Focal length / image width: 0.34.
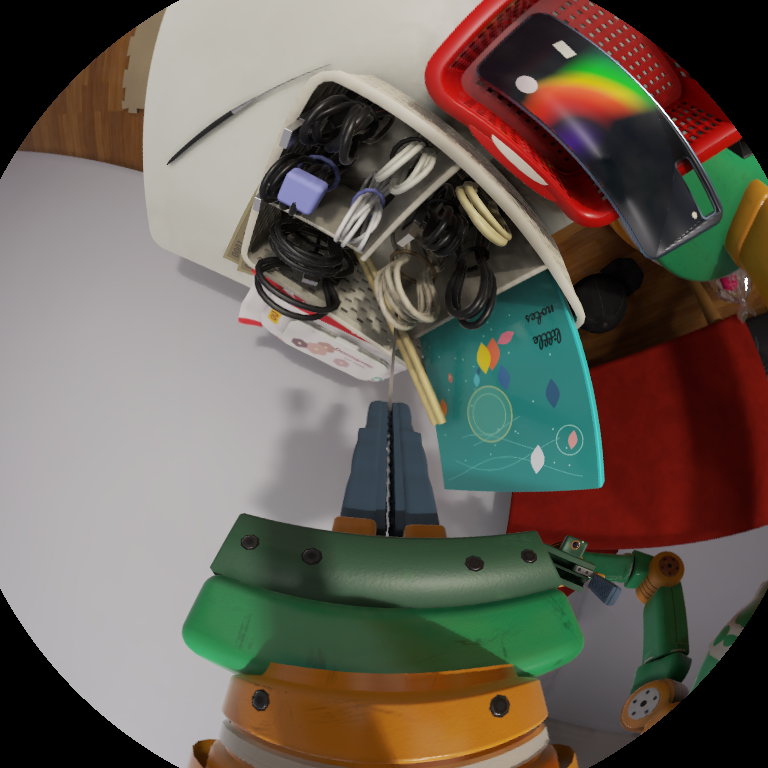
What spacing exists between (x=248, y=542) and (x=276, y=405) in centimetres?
44.8

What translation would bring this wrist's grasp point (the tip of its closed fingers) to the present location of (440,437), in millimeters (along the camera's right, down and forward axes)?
(48, 30, 65)

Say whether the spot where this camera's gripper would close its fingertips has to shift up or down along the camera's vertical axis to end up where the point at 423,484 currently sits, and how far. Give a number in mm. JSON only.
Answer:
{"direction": "down", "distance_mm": 18}

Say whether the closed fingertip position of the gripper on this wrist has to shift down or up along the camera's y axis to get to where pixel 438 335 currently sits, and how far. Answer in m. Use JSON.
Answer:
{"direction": "up", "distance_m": 0.063}

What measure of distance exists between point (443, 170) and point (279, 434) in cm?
46.2

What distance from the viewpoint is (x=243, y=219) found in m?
0.212

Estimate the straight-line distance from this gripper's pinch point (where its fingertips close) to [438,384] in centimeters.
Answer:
8.4

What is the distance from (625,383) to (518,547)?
2.079 feet

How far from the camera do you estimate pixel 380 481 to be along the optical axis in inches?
3.60

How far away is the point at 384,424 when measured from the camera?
13.5cm

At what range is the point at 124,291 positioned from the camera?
31.9 cm

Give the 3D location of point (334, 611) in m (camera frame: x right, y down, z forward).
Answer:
(-0.009, 0.042, 0.035)

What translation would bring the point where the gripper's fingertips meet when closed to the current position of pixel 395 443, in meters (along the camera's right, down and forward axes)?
(0.002, 0.008, -0.049)

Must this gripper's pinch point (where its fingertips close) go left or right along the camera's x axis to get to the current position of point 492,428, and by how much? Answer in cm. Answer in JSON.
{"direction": "right", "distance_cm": 8.0}

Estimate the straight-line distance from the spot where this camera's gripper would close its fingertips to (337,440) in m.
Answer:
0.368

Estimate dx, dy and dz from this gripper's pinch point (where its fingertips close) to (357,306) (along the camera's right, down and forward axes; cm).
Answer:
(-2.7, -9.0, 6.4)

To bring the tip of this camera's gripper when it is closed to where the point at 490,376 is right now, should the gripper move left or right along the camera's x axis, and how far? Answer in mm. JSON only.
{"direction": "right", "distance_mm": 78}

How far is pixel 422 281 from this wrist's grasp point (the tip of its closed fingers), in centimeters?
9.7

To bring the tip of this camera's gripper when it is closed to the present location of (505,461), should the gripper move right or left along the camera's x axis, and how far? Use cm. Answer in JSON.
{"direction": "right", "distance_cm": 8.8}

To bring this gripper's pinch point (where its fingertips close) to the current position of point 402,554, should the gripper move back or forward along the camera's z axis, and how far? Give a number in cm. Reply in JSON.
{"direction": "back", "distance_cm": 11.6}
